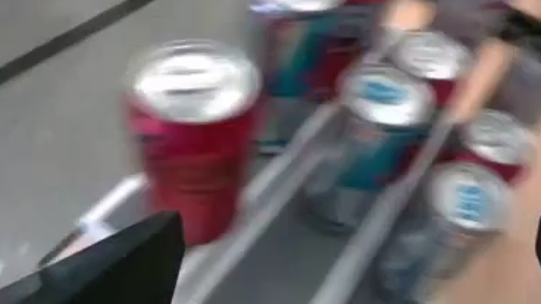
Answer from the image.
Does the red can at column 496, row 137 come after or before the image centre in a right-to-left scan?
before
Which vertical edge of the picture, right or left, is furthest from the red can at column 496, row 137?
left
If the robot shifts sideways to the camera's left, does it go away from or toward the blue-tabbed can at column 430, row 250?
away from
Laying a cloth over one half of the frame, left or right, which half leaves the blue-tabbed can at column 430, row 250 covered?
right
